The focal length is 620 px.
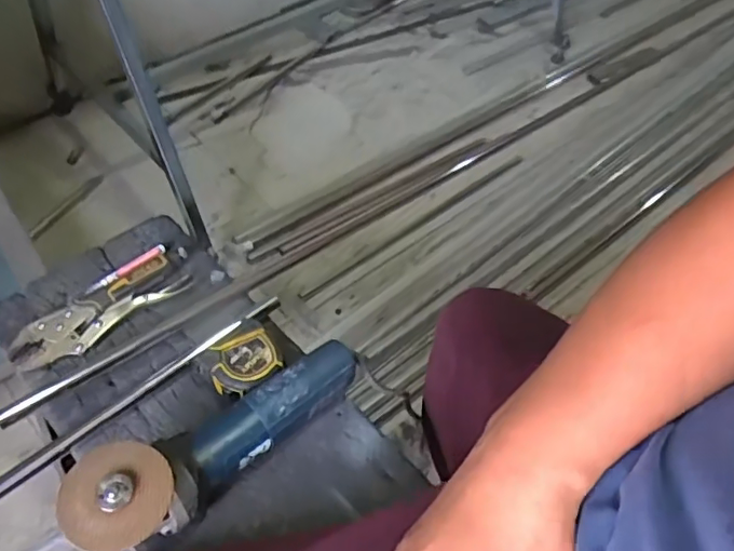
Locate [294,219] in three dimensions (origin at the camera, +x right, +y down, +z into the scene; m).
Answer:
(-0.155, -0.118, 1.318)

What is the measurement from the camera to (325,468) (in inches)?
24.98

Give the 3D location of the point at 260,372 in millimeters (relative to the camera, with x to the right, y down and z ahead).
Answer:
(-110, 100, 640)

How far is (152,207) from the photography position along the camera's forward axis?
1.356 metres

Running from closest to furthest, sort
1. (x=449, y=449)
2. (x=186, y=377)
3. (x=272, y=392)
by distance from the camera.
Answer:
1. (x=272, y=392)
2. (x=186, y=377)
3. (x=449, y=449)

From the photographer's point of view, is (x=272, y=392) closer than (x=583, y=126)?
Yes

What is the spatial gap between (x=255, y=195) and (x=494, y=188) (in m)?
0.537

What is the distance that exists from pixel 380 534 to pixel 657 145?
4.243ft

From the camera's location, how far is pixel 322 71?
157.3cm

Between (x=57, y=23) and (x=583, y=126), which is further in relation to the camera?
(x=583, y=126)

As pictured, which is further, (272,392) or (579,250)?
(579,250)

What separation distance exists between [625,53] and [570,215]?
64.9cm

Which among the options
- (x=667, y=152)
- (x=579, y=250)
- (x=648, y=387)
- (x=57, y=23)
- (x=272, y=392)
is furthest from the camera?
(x=667, y=152)

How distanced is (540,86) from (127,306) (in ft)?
4.141

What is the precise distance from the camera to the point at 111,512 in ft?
1.648

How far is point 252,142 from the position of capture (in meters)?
1.414

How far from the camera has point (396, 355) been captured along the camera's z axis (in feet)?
3.776

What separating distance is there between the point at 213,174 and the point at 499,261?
649 millimetres

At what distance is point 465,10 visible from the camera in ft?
5.731

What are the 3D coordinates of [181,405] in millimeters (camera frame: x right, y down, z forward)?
(-199, 140, 667)

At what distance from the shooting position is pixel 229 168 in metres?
1.377

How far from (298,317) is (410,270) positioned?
0.253 m

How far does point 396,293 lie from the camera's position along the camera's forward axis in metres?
1.240
